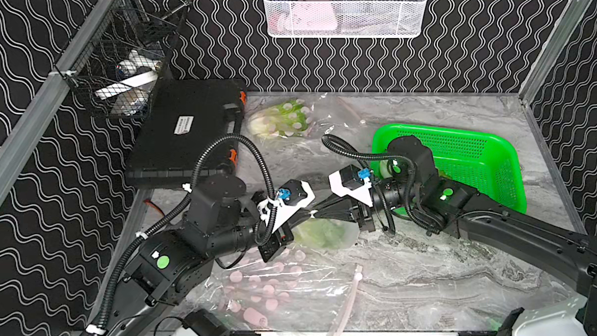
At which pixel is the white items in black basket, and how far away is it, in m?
(136, 75), 0.767 m
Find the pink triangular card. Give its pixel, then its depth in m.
(314, 10), 0.882 m
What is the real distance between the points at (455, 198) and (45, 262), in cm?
76.6
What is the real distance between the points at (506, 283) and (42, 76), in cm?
106.5
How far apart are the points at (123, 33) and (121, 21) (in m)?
0.033
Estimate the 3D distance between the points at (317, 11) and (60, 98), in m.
0.561
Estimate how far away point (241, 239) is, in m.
0.550
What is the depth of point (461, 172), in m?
1.037
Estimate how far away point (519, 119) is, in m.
1.166
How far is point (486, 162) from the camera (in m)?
1.033
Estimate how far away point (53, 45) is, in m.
0.730
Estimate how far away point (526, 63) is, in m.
1.180
